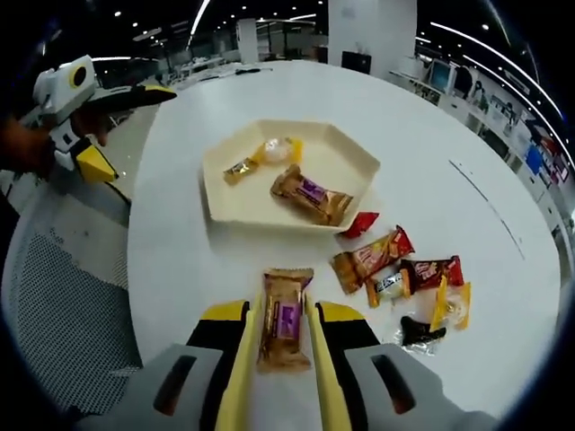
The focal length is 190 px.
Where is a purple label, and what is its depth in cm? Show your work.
Position in the image: (308, 189)
Edge pixels: (301, 184), (322, 197)
Size in the image = √((322 − 301)² + (197 − 184)²) = 25 px
Real size ≈ 2.5 cm
Depth = focal length × real size / size in the image = 190 × 2.5 / 25 = 19.0 cm
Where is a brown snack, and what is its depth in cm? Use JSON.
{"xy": [284, 285], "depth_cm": 13.5}
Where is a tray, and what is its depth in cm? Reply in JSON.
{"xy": [334, 161], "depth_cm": 24.5}
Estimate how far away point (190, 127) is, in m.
0.366
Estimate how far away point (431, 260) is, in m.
0.145
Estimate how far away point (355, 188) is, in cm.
21.1
